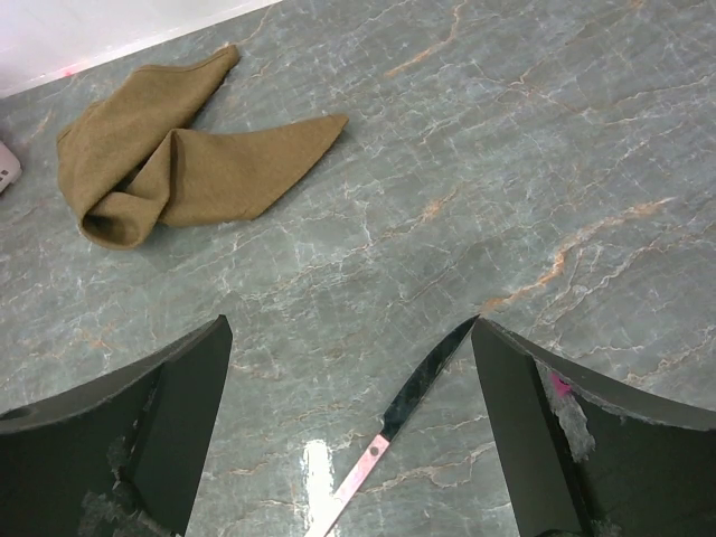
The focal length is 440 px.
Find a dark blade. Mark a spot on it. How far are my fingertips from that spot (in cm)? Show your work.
Where the fingertips would meet: at (350, 330), depth ~ 14.9 cm
Dark blade: at (414, 391), depth ~ 34.0 cm
Forward = object depth - fingertip depth = 34.0 - 14.9 = 19.1 cm
Right of the fingertips ~ 4.7 cm
Down from the fingertips ~ 7.4 cm
Straight-line distance = sqrt(forward**2 + right**2 + down**2) = sqrt(19.1**2 + 4.7**2 + 7.4**2) = 21.0 cm
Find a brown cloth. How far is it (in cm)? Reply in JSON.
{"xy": [135, 170], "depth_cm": 46.0}
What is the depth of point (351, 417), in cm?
34.8
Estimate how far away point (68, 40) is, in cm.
58.3
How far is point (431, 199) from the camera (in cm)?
39.2
